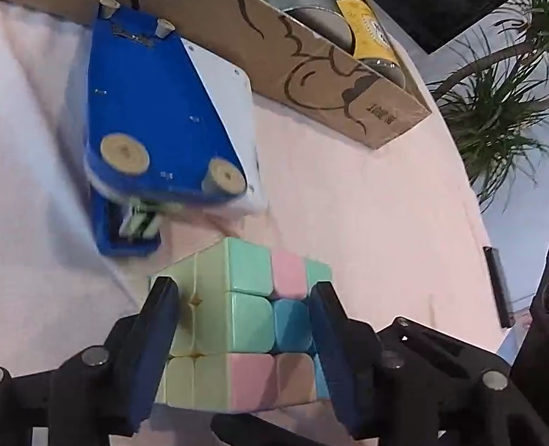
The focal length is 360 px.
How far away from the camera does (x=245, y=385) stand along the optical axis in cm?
9.8

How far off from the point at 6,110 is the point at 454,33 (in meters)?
1.428

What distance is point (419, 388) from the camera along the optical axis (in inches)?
2.68

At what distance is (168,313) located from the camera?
104mm

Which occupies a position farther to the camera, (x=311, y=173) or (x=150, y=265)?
(x=311, y=173)

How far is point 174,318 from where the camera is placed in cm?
10.9

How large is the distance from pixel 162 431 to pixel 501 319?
0.647 meters

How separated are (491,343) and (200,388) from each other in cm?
55.8

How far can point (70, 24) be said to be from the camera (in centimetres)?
16.3

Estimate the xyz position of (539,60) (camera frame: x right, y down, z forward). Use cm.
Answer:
(104.6, -58.0, 101.5)

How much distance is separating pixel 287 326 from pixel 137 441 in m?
0.081

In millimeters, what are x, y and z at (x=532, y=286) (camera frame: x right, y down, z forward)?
(1305, 353, 1467)

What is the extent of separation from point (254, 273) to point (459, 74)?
1566 millimetres

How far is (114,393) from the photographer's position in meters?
0.067

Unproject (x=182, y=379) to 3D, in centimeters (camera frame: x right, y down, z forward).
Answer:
(-3.0, 5.3, 11.1)

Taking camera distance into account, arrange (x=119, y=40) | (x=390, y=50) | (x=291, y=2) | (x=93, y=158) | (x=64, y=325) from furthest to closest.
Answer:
(x=390, y=50) > (x=291, y=2) > (x=119, y=40) > (x=64, y=325) > (x=93, y=158)

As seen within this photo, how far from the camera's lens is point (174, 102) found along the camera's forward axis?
5.46 inches

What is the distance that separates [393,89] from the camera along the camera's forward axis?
0.283 m

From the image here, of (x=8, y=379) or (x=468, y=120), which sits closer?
(x=8, y=379)

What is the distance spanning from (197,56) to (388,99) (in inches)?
7.14

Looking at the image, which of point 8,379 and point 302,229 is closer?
point 8,379

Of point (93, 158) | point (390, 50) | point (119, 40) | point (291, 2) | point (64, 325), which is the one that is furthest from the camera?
point (390, 50)

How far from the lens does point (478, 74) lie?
1224 millimetres
